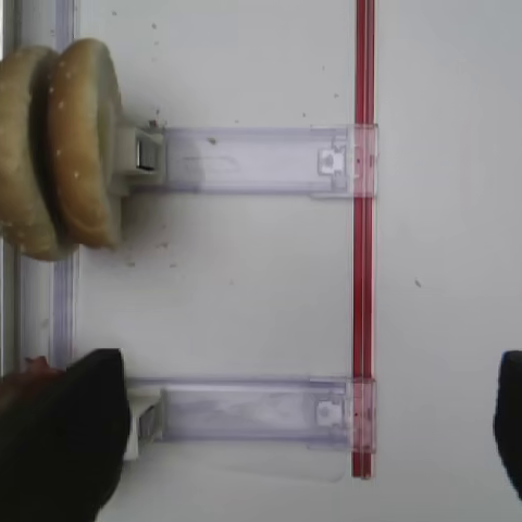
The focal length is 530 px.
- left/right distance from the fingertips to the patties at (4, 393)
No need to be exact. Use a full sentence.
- Relative to the jaws, the side-to-side position of the patties at (4, 393) is 5 in left.
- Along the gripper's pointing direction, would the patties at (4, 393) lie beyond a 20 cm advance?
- no
